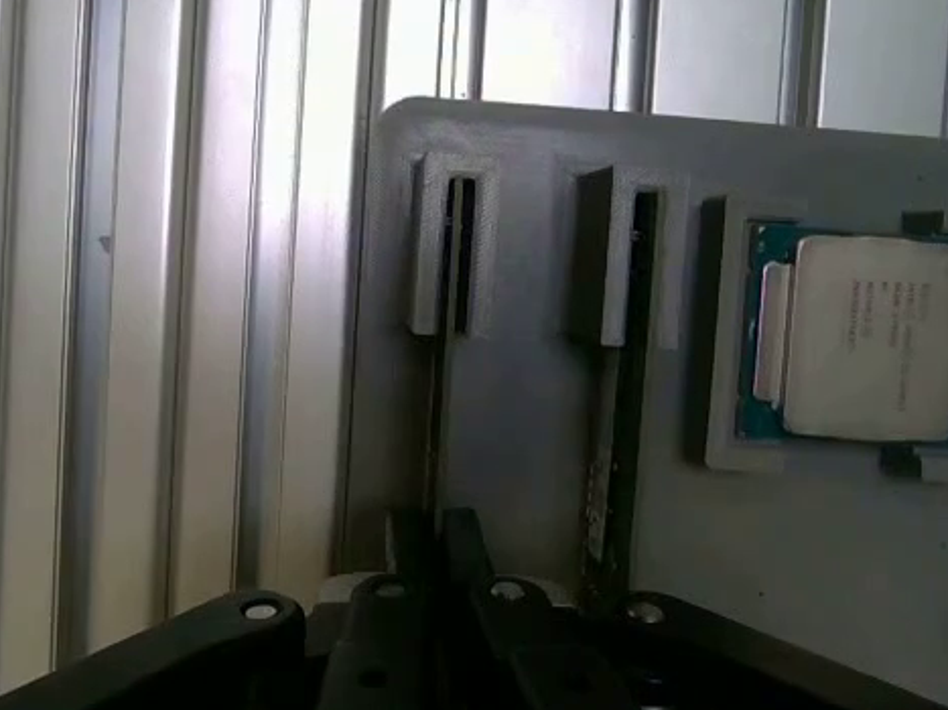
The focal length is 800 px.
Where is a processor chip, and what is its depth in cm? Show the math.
Location: (863, 333)
Edge pixels: (858, 438), (872, 236)
Apparent size = √((872 - 858)² + (438 - 236)²) = 202 px
Physical size ≈ 4.2 cm
Depth = focal length × physical size / apparent size = 800 × 4.2 / 202 = 16.6 cm
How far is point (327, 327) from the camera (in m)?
0.182
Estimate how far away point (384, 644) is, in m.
0.094
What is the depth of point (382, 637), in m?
0.096
